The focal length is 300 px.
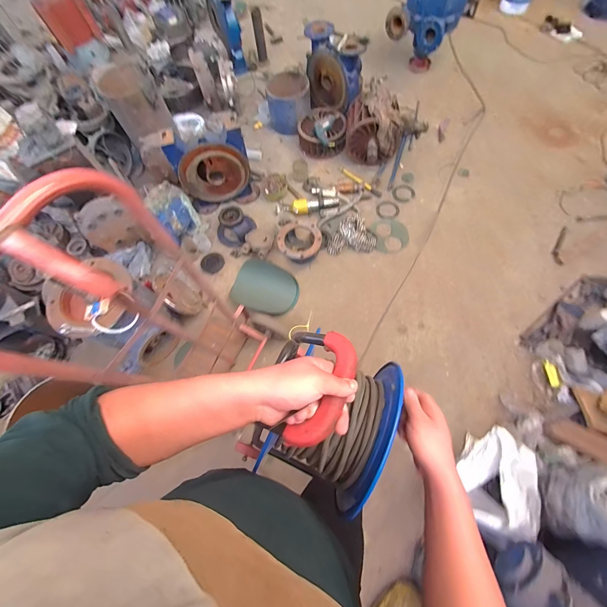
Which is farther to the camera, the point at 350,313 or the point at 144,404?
the point at 350,313

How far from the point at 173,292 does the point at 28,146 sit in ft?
2.856

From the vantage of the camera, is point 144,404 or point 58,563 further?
point 144,404

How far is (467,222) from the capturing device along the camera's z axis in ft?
5.764

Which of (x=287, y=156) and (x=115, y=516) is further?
(x=287, y=156)

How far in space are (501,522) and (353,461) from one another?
78.3 centimetres

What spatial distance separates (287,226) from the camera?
5.561 feet

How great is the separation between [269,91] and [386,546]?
2651 mm

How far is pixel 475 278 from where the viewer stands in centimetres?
164.1

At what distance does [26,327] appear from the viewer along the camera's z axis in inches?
55.94

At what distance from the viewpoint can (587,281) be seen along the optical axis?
1.518 m

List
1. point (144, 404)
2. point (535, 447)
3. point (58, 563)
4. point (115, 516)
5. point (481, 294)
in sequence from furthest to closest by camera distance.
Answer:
point (481, 294), point (535, 447), point (144, 404), point (115, 516), point (58, 563)

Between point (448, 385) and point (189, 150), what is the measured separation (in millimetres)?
1815

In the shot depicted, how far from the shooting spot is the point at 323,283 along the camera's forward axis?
1697mm

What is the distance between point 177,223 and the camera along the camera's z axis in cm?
169.2

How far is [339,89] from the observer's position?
193.7 centimetres

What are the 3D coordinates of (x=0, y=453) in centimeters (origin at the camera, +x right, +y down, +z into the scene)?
(-26.4, 13.1, 25.8)

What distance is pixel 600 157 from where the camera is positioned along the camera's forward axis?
1902 millimetres

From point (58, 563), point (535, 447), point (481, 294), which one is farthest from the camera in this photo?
point (481, 294)

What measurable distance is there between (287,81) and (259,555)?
2.528 m

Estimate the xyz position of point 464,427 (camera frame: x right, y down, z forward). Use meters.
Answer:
(0.743, 0.574, 1.364)

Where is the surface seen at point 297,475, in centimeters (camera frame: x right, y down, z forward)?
(-2.8, 76.5, 131.4)

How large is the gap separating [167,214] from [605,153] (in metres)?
2.734
